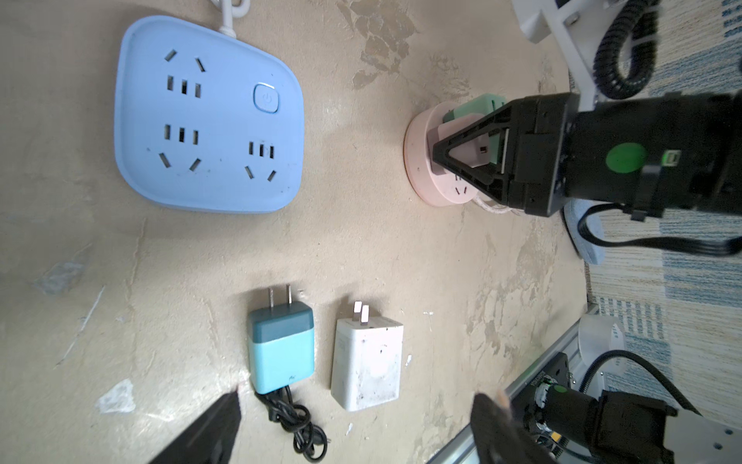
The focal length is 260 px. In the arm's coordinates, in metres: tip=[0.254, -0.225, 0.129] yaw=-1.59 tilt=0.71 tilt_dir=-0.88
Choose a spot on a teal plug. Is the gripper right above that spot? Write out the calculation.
Teal plug: at (282, 326)
Spot straight below the gripper: (274, 296)
Error right in the image ≈ -0.002 m
Error up in the image ≈ -0.012 m
Image right, in the arm's axes = (cos(yaw), sin(yaw)) = (cos(-1.59), sin(-1.59)) = (-0.019, -1.000)
Image up, in the arm's axes = (-sin(yaw), cos(yaw)) = (1.000, -0.019)
Move = error right × image right + error up × image up = -0.002 × (-0.019, -1.000) + (-0.012) × (1.000, -0.019) = (-0.012, 0.002) m
Goal = tip + move = (0.254, -0.225) + (-0.012, 0.002) = (0.242, -0.223) m
Length of the move = √((-0.012)² + 0.002²) = 0.012 m
Lined up (within 0.02 m)? 0.012 < 0.02, so yes
